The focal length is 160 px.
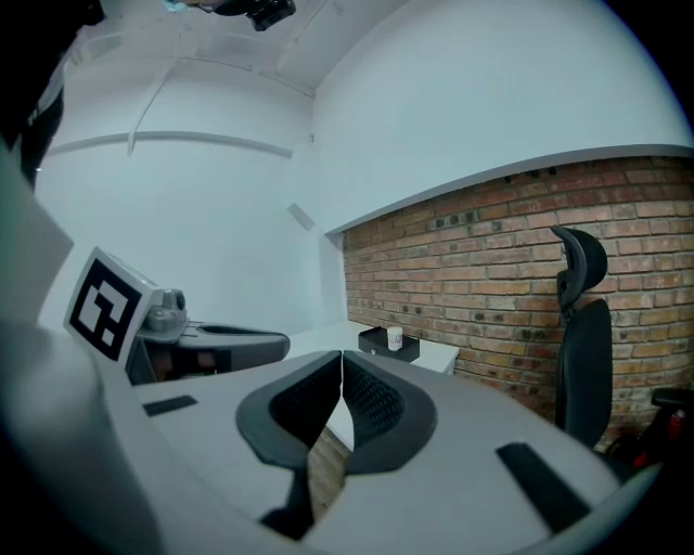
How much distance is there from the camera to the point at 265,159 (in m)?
1.023

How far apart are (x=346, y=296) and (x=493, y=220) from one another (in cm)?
101.1

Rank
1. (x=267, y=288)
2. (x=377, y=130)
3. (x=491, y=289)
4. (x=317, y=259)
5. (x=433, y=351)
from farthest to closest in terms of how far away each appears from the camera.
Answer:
(x=317, y=259), (x=267, y=288), (x=377, y=130), (x=433, y=351), (x=491, y=289)

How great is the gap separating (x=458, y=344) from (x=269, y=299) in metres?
1.093

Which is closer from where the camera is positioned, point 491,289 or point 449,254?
point 491,289

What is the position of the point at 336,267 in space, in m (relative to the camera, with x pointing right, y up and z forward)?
(-0.065, 0.035, 1.212)

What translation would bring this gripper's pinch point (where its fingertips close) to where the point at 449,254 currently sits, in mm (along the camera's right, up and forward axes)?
(465, 131, 542)

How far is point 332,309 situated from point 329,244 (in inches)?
18.75

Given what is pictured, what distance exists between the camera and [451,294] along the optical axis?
25.42 inches

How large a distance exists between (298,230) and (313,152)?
0.683 metres

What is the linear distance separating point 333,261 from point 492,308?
985 mm

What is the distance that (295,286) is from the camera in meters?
1.134

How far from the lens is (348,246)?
118.9 cm

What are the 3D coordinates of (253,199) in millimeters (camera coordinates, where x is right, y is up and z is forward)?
(-628, 491, 979)

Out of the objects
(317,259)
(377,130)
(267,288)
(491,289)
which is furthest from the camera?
(317,259)

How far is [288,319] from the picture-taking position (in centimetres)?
108.2

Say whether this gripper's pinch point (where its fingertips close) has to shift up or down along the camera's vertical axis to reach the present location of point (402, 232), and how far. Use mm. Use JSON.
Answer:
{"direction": "up", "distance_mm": 263}

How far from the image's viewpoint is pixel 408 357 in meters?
0.560

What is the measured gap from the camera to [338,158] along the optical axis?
974 millimetres

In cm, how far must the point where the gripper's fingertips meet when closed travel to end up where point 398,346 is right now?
53.4

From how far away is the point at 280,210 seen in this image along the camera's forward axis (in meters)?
1.099

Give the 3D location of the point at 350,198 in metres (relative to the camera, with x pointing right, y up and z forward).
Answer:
(0.032, 0.429, 0.913)

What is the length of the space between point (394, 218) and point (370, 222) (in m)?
0.183

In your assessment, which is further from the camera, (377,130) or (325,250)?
(325,250)

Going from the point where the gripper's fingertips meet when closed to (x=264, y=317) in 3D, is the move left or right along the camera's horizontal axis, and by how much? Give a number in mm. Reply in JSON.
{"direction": "left", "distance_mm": 523}

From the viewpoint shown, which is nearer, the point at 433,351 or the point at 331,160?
the point at 433,351

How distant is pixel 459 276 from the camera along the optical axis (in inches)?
24.31
